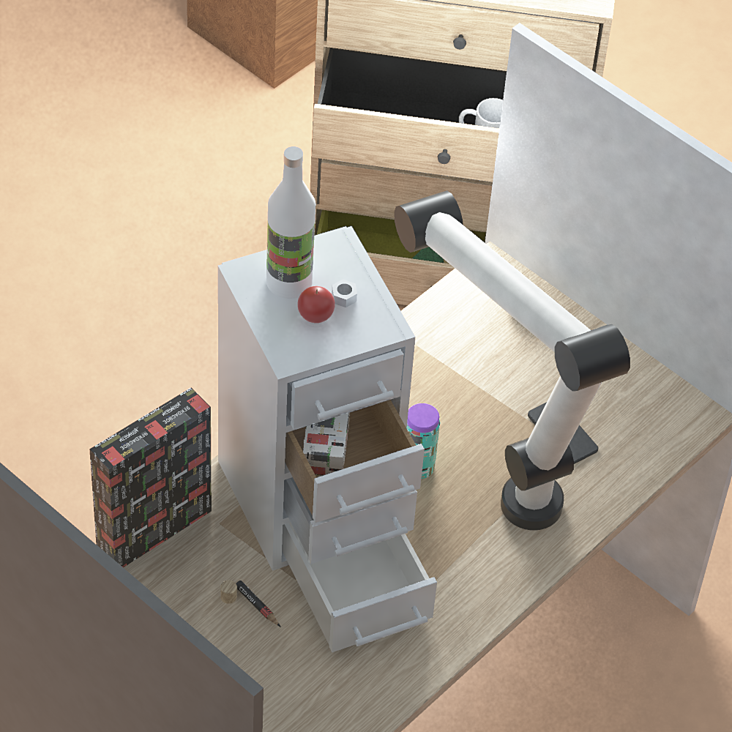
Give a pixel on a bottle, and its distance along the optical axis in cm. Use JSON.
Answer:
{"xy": [290, 230], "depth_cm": 379.6}

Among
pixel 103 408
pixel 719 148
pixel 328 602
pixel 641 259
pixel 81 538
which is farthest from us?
pixel 719 148

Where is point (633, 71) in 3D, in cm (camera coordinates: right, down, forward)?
(67.5, -74.3, 604.4)

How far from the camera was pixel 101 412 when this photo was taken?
207.82 inches

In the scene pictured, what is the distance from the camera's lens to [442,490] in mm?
4361

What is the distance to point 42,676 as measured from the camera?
405.6 cm

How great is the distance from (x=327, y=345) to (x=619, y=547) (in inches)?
54.90

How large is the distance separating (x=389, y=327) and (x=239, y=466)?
0.490 meters

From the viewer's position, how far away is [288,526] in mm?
4162

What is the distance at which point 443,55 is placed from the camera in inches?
198.04

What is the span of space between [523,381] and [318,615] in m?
0.685

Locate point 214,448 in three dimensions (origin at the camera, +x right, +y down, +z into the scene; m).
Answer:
(-0.330, 0.180, 5.231)

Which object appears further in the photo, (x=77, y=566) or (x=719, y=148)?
(x=719, y=148)

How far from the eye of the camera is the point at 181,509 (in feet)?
13.873

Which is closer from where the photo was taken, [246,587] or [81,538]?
[81,538]

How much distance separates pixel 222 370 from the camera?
4.147 meters

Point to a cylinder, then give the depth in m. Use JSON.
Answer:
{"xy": [228, 591], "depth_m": 4.160}

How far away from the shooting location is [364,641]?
13.308ft

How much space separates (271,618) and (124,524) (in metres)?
0.304
